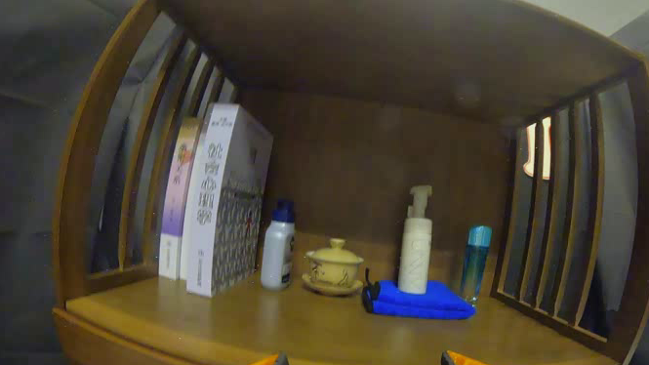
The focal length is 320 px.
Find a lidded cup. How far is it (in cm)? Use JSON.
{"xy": [334, 266], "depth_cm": 40.4}
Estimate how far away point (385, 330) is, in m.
0.312
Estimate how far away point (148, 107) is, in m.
0.270
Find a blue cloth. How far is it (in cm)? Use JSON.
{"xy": [418, 301], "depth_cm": 37.3}
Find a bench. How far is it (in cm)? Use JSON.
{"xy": [336, 337], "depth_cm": 28.0}
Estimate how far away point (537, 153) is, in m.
0.446
